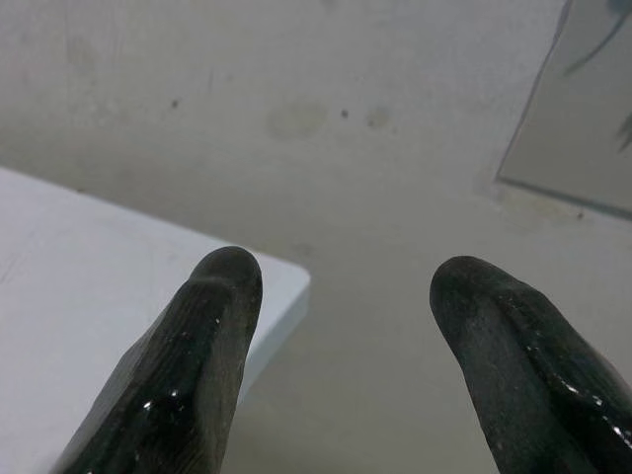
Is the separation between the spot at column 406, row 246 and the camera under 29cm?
no
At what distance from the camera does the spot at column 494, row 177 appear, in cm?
roughly 44.8cm
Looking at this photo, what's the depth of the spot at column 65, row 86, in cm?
roughly 62.2cm
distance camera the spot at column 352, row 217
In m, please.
roughly 0.526m
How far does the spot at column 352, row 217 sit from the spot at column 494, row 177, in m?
roughly 0.177m
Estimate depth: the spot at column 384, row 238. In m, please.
roughly 0.521m
